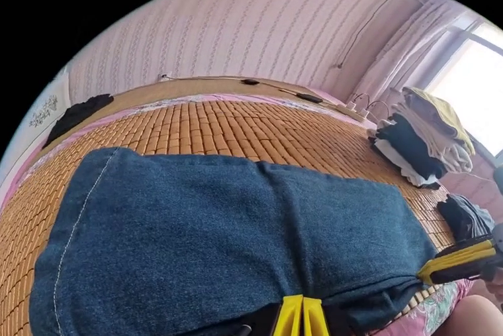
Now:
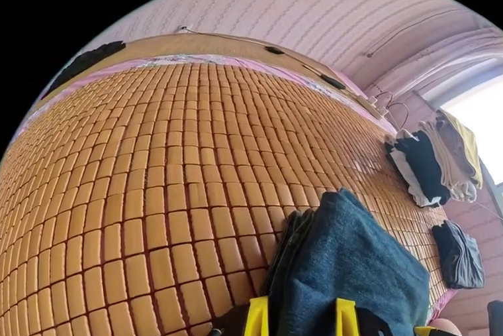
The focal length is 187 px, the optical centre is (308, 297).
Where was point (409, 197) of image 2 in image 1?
[403, 179]
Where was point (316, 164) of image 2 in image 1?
[292, 160]
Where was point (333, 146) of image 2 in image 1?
[309, 145]
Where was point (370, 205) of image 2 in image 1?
hidden
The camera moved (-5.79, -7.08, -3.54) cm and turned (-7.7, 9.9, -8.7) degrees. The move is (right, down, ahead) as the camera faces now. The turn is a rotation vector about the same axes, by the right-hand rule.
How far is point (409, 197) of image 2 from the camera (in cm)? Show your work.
Same point in image 1: (403, 179)
Lens distortion: too large to triangulate
Depth ~ 56.2 cm
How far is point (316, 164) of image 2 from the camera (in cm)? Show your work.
Same point in image 1: (292, 160)
Lens distortion: too large to triangulate
Depth ~ 31.9 cm
